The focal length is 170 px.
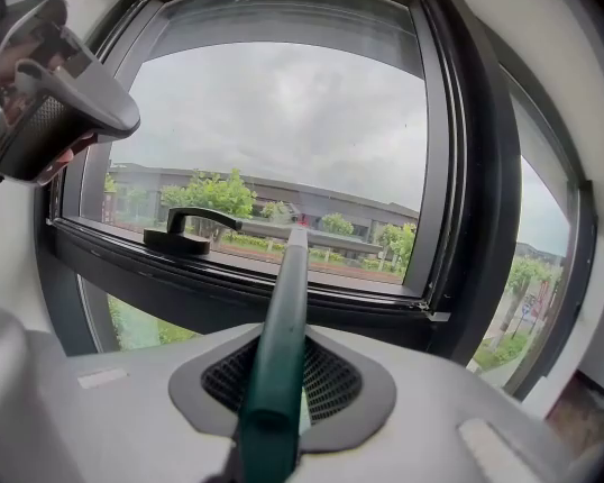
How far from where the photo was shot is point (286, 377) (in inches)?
2.60

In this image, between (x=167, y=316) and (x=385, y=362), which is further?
(x=167, y=316)

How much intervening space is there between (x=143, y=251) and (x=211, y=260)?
106mm

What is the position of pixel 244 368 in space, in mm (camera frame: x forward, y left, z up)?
(74, 30, -68)

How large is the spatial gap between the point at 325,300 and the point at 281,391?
0.147 meters

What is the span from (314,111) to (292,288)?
31.2 cm

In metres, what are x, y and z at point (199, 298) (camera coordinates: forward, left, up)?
(0.189, 0.130, -0.073)

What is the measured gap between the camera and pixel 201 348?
6.0 cm

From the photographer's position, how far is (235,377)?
6.7 centimetres

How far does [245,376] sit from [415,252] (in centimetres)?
28.4

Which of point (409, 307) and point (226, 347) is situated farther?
point (409, 307)

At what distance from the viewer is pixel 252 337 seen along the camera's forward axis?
8.1cm

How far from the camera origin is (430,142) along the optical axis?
228 millimetres

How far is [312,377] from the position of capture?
0.080m

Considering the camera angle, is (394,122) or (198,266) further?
(394,122)

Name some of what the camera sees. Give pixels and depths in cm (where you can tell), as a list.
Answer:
- squeegee (284, 295): 10.1 cm
- window handle (176, 221)

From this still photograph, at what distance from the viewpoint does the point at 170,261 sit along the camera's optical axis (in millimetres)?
181

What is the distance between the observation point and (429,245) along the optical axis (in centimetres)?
22.6
